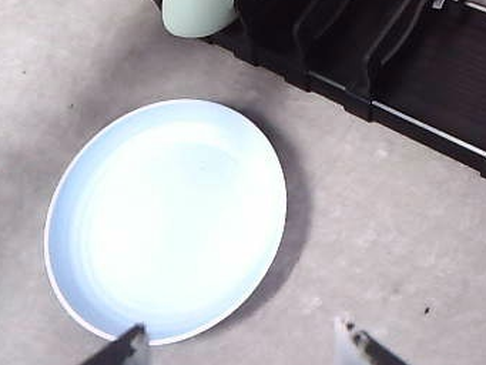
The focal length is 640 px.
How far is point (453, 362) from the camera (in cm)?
41.4
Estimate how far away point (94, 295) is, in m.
0.499
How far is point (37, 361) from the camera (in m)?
0.505
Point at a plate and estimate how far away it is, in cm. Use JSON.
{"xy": [167, 210], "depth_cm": 51.6}
